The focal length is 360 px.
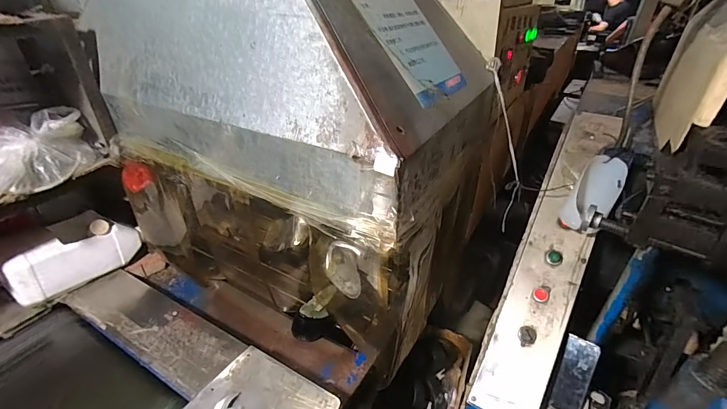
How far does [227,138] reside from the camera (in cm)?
64.3

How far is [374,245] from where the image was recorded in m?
0.58

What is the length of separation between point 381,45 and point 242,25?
0.22 meters

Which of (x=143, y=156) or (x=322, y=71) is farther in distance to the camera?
(x=143, y=156)

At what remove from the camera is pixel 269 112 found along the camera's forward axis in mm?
568

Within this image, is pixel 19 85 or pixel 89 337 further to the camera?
pixel 19 85

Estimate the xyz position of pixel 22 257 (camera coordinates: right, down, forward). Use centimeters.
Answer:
(-72.4, 11.1, 76.7)

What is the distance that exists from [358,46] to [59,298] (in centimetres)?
88.3

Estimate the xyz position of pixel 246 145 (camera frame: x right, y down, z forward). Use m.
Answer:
(-0.202, -0.103, 0.626)

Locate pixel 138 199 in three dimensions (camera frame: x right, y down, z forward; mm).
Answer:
(-565, -13, 906)

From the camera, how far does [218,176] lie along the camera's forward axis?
704 millimetres

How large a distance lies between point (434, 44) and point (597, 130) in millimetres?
500

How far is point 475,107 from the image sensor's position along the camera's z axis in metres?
0.73

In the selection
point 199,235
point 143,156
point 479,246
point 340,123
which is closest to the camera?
point 340,123

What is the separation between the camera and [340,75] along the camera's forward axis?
19.65 inches

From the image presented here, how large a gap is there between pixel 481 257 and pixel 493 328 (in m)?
0.76

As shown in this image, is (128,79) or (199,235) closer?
(128,79)

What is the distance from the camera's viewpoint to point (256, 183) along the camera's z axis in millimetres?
667

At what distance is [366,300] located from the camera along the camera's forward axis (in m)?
0.66

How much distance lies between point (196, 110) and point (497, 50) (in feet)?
2.19

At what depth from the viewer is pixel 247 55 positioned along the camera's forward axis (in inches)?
22.53

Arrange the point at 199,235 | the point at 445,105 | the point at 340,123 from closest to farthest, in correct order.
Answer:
the point at 340,123 → the point at 445,105 → the point at 199,235

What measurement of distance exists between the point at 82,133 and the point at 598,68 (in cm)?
183.5
